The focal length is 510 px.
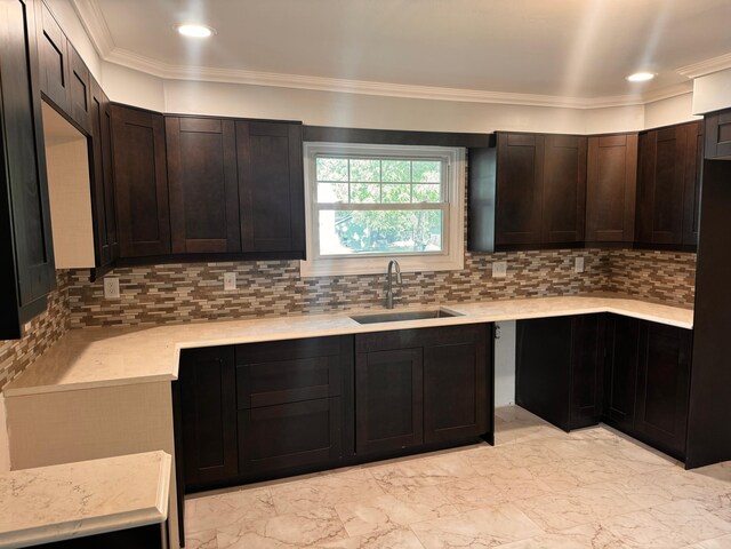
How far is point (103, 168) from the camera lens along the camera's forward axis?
7.62 feet

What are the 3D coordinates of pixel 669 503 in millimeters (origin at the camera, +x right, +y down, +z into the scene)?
(1583, 1191, 2637)

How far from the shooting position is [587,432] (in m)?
3.53

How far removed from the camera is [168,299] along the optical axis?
3107 millimetres

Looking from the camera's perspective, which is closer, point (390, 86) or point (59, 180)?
point (59, 180)

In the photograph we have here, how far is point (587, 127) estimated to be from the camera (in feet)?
12.3

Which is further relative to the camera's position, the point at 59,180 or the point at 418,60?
the point at 418,60

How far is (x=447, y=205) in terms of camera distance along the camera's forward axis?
375 centimetres

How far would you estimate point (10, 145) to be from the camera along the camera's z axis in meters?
1.12

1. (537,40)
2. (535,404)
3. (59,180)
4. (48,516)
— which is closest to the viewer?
(48,516)

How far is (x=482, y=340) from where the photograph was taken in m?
3.23

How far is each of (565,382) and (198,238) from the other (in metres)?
2.62

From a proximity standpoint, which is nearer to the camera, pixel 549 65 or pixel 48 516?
pixel 48 516

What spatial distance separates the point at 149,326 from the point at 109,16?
1.67 meters

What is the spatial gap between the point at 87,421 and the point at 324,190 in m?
2.03

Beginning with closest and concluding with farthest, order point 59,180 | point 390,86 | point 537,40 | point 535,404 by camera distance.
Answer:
point 59,180 → point 537,40 → point 390,86 → point 535,404

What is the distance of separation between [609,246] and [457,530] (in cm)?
232

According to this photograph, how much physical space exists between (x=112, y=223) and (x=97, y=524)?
172 cm

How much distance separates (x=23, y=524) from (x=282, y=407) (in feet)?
5.81

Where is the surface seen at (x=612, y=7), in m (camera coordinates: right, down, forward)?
(1.01, -1.09, 2.07)

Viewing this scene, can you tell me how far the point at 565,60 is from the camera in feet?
9.11

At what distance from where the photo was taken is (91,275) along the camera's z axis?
2.31m

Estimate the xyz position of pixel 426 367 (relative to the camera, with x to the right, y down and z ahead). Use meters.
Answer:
(0.38, 0.57, 3.12)
